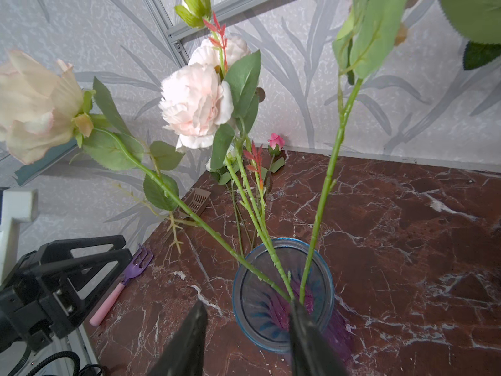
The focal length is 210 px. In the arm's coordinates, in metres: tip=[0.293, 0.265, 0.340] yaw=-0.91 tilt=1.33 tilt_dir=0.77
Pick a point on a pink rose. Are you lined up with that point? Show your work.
Pink rose: pixel (196, 103)
Going straight down, the gripper lands: below the image
Offset right in the image ≈ -0.016 m
Offset up in the image ≈ 0.126 m
Image right, in the arm's axes = (cos(yaw), sin(yaw)) = (cos(-0.91), sin(-0.91)) = (0.614, -0.790)
Image up, in the arm's axes = (-sin(yaw), cos(yaw)) = (0.790, 0.614)
Move = offset right × image right + offset up × image up = -0.016 × (0.614, -0.790) + 0.126 × (0.790, 0.614) = (0.090, 0.090) m
Goal = tip + move = (0.293, 0.265) + (0.090, 0.090) = (0.383, 0.355) m
Length of the move = √(0.090² + 0.090²) = 0.127 m
Lined up (within 0.02 m)? 0.127 ≥ 0.02, so no
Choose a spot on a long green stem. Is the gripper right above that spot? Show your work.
Long green stem: pixel (131, 158)
Going straight down, the gripper lands: below the image
Offset right in the image ≈ -0.096 m
Offset up in the image ≈ 0.127 m
Image right, in the arm's axes = (cos(yaw), sin(yaw)) = (cos(-0.91), sin(-0.91)) = (0.614, -0.790)
Image up, in the arm's axes = (-sin(yaw), cos(yaw)) = (0.790, 0.614)
Move = offset right × image right + offset up × image up = -0.096 × (0.614, -0.790) + 0.127 × (0.790, 0.614) = (0.041, 0.154) m
Goal = tip + move = (0.293, 0.265) + (0.041, 0.154) = (0.334, 0.419) m
Length of the move = √(0.041² + 0.154²) = 0.159 m
Lined up (within 0.02 m)? 0.159 ≥ 0.02, so no
